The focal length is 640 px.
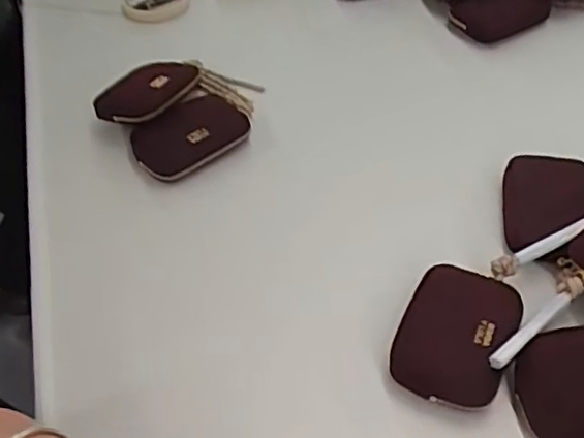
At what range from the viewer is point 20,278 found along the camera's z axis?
1.382 m

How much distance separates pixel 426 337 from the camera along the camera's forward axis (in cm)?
49.1

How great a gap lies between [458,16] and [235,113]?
0.331 m

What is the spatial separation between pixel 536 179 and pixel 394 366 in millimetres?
257

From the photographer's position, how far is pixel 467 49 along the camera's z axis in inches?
32.18

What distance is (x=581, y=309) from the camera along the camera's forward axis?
519 millimetres

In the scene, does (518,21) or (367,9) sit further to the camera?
(367,9)

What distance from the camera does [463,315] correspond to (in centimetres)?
50.2

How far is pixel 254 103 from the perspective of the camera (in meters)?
0.730

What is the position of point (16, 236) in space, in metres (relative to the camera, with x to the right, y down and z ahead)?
(-0.574, 0.035, 1.336)

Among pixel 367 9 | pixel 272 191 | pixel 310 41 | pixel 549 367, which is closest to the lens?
pixel 549 367

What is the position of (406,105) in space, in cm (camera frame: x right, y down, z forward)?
(15.2, -15.0, 84.8)

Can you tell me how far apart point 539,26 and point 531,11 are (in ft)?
0.067

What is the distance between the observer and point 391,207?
786mm

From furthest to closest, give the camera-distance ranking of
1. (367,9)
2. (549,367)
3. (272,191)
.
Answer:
1. (367,9)
2. (272,191)
3. (549,367)

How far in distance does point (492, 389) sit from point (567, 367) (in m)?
0.056

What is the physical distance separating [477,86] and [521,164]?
23.7 centimetres

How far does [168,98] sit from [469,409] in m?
0.429

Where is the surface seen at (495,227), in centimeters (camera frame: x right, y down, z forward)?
(26.3, 1.1, 83.0)

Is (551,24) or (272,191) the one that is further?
(551,24)

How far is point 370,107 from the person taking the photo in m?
0.833

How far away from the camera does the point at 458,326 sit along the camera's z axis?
19.53 inches
